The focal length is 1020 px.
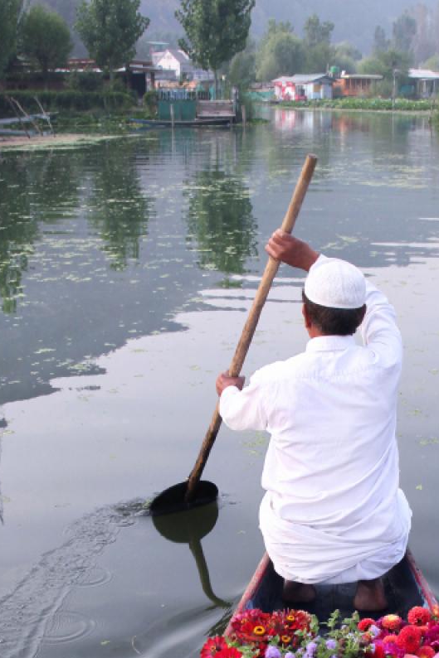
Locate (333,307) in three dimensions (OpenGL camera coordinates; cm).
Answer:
(45, 8, -405)

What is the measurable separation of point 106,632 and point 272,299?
849 cm

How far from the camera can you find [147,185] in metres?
27.4

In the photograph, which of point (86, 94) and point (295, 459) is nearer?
point (295, 459)

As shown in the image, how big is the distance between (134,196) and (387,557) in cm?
2065

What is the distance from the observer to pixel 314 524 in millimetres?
4357

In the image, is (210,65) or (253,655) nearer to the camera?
(253,655)

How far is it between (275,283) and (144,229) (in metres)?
4.62

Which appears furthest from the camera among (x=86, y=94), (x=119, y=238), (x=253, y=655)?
(x=86, y=94)

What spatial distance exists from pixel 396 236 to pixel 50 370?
9.53 m

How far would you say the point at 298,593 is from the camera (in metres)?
4.48

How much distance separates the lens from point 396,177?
97.3 feet

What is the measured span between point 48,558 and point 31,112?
54.9 metres

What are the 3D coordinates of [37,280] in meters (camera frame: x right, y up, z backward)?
(-2.39, 0.60, -14.27)

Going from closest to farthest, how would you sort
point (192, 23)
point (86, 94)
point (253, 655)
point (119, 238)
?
point (253, 655) → point (119, 238) → point (86, 94) → point (192, 23)

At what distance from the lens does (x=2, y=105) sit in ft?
189

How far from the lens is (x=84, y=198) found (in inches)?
949

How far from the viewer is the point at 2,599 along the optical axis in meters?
5.70

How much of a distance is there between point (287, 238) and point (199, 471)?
2.41 metres

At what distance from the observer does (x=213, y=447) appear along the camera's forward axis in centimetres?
807

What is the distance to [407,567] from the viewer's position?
183 inches

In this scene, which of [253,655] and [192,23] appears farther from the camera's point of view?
[192,23]

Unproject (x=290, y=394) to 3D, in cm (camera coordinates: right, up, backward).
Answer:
(28, -26, -408)
